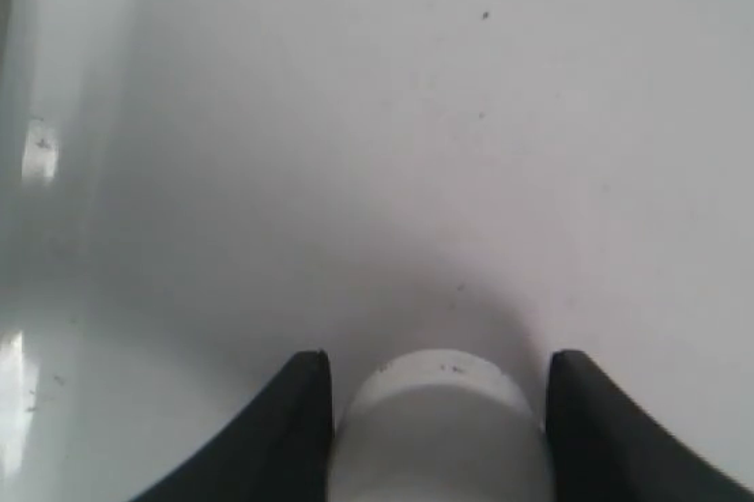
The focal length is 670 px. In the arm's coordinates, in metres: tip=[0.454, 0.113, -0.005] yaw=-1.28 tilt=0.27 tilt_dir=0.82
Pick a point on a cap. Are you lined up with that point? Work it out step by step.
Cap: pixel (443, 467)
Where the gripper would land: (441, 409)
Gap right in the picture ≈ 0.003 m
Gap up in the picture ≈ -0.002 m
Picture right, in the arm's axes = (cos(yaw), sin(yaw)) = (cos(-1.28), sin(-1.28)) = (0.287, -0.958)
Picture up, in the arm's axes = (-sin(yaw), cos(yaw)) = (0.958, 0.287)
Move = gap right × picture right + gap up × picture up = 0.003 × (0.287, -0.958) + (-0.002) × (0.958, 0.287) = (-0.001, -0.003) m
Target = tip + move = (0.454, 0.113) + (-0.001, -0.003) = (0.453, 0.110) m
Distance to move = √((-0.001)² + (-0.003)²) = 0.003 m
Lined up (within 0.02 m)? 0.003 < 0.02, so yes
